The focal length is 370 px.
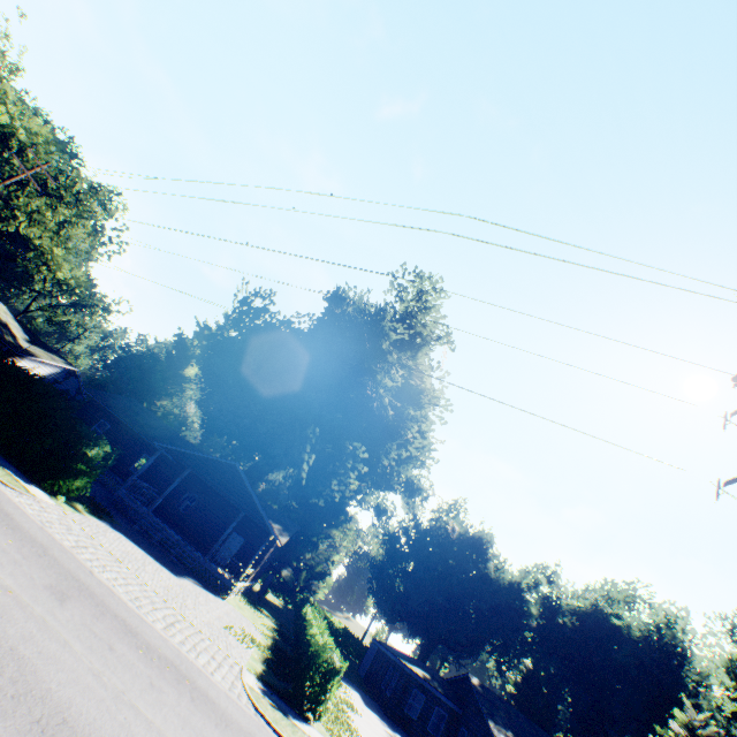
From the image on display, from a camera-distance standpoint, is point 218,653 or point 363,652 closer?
point 218,653

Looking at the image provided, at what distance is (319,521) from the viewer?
36.1m

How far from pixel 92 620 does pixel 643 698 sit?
4231 cm

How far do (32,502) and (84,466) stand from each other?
2.90m

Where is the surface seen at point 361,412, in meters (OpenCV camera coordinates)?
(-0.76, 4.51, 37.50)

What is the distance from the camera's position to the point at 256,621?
79.6 ft

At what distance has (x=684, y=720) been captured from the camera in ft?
51.9

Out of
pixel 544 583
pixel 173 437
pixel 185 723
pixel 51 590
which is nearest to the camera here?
pixel 185 723

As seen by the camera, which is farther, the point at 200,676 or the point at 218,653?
the point at 218,653

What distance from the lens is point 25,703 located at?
5.53 meters

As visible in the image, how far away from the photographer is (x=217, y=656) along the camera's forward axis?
508 inches

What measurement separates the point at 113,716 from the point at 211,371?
38.2 metres

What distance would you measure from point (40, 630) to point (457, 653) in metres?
60.5

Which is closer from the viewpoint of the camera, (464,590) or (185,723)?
(185,723)

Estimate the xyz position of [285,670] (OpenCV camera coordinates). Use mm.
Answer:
(-4124, 14932, 18203)

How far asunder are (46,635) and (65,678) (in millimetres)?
1261

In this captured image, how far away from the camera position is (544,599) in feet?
135

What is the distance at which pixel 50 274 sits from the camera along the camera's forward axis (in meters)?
55.0

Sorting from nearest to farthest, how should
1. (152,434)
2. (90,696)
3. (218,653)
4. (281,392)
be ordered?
(90,696)
(218,653)
(281,392)
(152,434)

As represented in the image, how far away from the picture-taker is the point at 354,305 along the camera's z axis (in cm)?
4419

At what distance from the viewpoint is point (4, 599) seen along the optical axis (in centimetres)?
740

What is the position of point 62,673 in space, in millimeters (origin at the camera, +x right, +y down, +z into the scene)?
(-5552, 5531, 6691)

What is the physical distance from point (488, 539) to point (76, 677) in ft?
177
